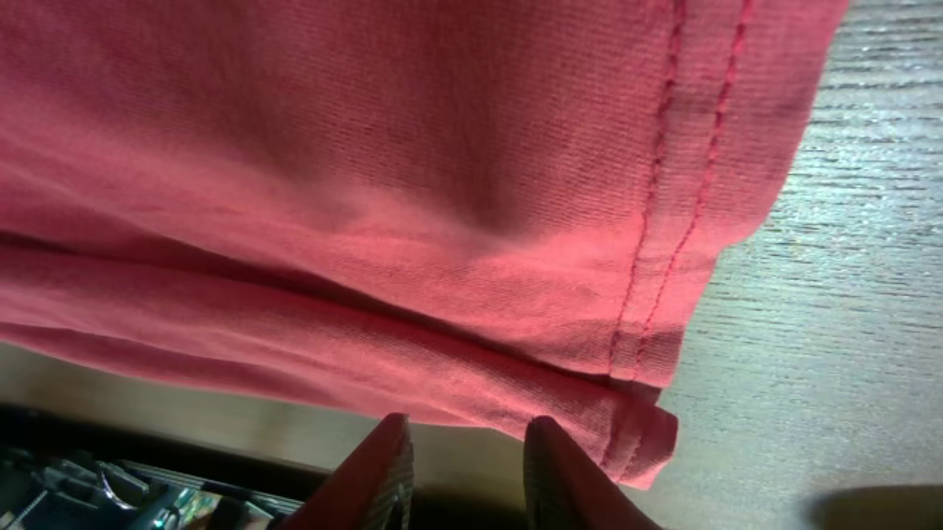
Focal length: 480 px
**Exercise: find the lateral displacement from the fingertips to the red fabric at pixel (372, 206).**
20 mm to the left

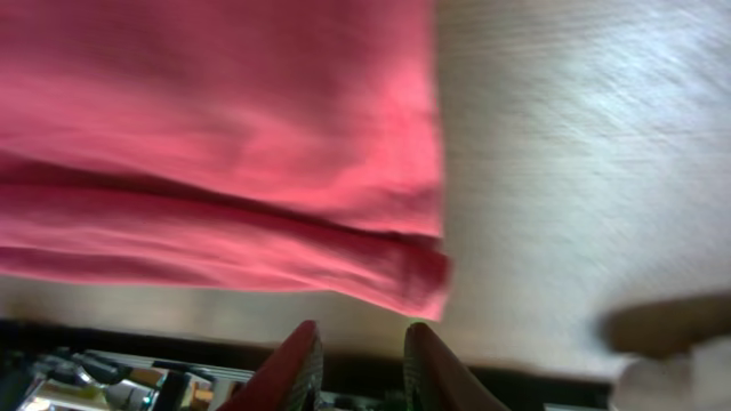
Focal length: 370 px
**Exercise: find the lateral displacement from the fingertips to the red fabric at pixel (222, 150).**
42 mm to the left

